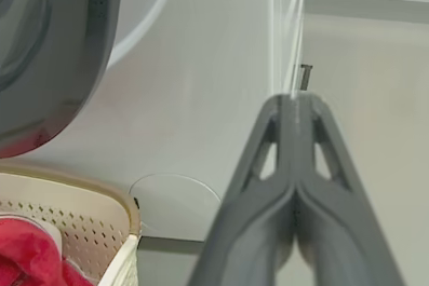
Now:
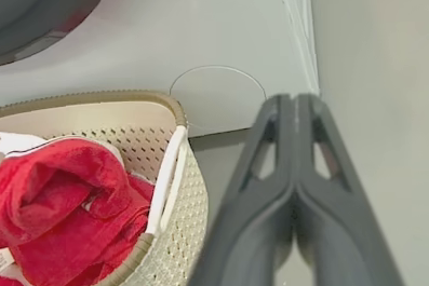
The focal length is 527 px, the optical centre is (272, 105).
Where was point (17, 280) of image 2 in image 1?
out of view
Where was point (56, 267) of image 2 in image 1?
out of view
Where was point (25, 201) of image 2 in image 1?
out of view
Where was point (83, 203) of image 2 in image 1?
out of view
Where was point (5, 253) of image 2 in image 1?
out of view
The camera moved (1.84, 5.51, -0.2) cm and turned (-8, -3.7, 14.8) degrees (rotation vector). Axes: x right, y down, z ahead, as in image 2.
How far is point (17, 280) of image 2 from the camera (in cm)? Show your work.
Same point in image 1: out of view, so can't triangulate
Depth ~ 55.2 cm
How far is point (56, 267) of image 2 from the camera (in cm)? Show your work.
Same point in image 1: out of view, so can't triangulate
Depth ~ 52.9 cm
